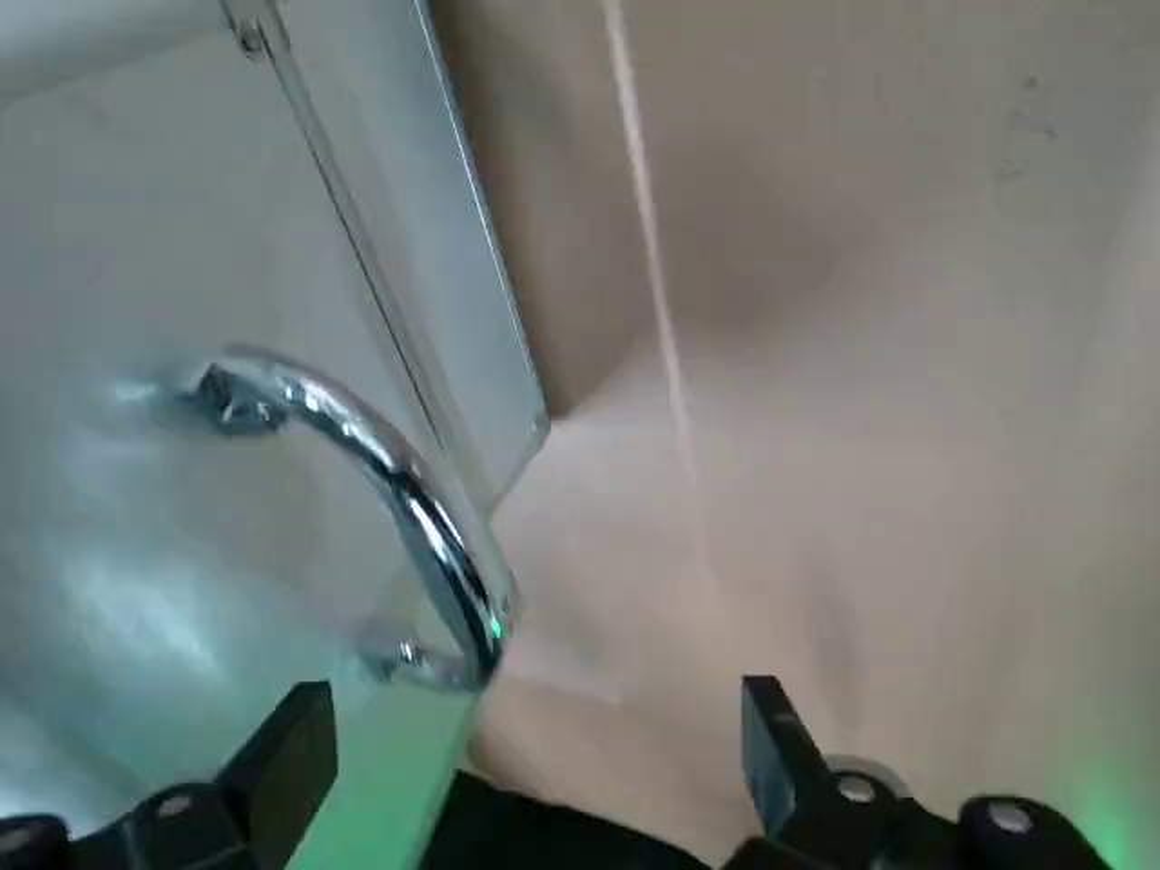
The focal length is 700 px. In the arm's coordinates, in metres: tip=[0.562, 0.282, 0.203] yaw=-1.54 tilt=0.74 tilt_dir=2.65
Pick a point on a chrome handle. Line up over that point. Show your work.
Chrome handle: at (251, 390)
Spot straight below the gripper: (763, 269)
Gap right in the picture ≈ -0.074 m
Gap up in the picture ≈ 0.051 m, after correcting for the viewing angle (in raw pixels, the point is below the landing spot)
Picture right, in the arm's axes = (cos(yaw), sin(yaw)) = (cos(-1.54), sin(-1.54)) = (0.031, -1.000)
Picture up, in the arm's axes = (-sin(yaw), cos(yaw)) = (1.000, 0.031)
Move = gap right · picture right + gap up · picture up = -0.074 · (0.031, -1.000) + 0.051 · (1.000, 0.031) = (0.049, 0.076) m
Goal = tip + move = (0.562, 0.282) + (0.049, 0.076) = (0.611, 0.358) m
Length of the move = √(0.049² + 0.076²) = 0.090 m
Lined up before the move (within 0.02 m)? 0.090 ≥ 0.02, so no
